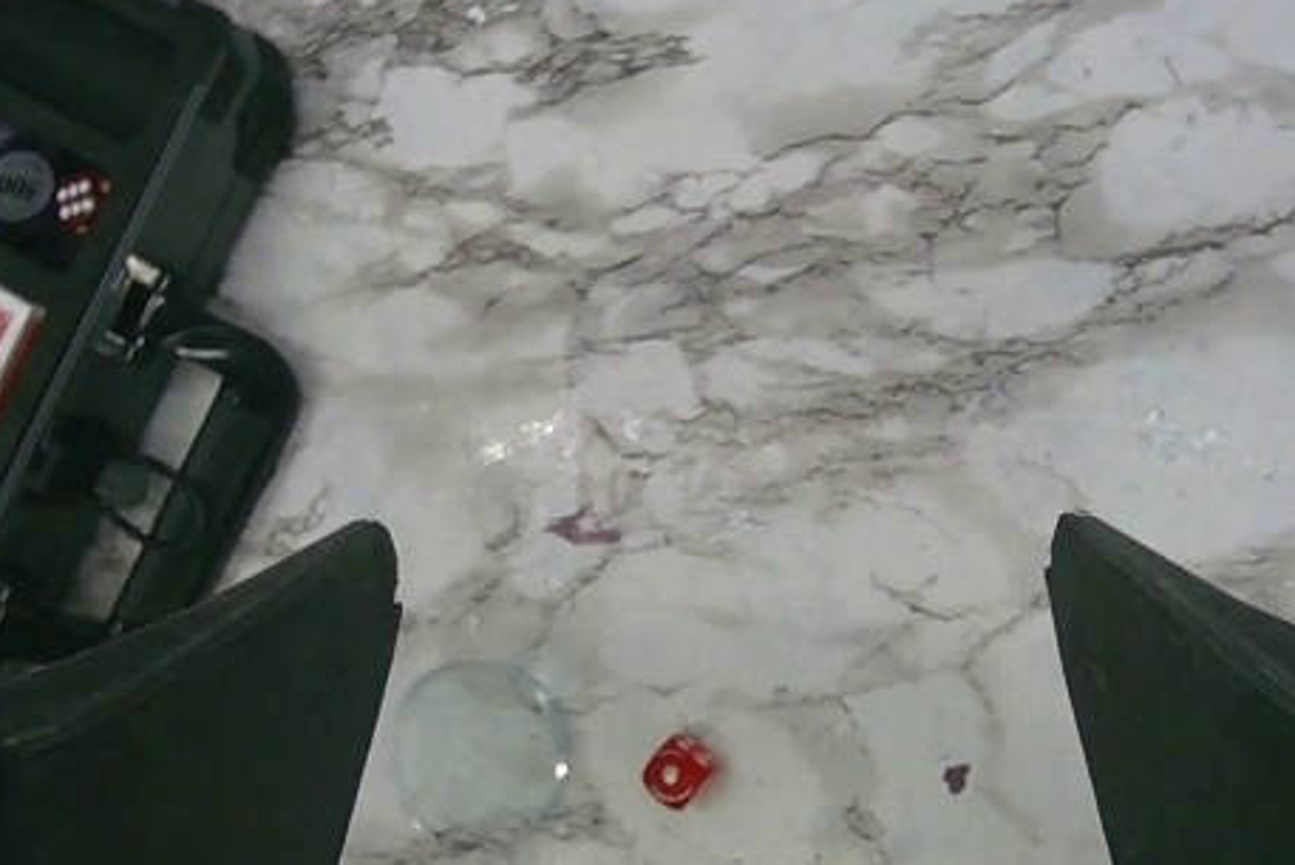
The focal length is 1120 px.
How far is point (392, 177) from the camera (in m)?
0.418
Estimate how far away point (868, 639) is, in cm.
35.4
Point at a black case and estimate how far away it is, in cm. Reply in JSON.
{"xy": [80, 55], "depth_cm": 42.4}
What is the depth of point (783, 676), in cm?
35.9
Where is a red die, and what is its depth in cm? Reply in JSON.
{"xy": [684, 764], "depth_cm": 34.7}
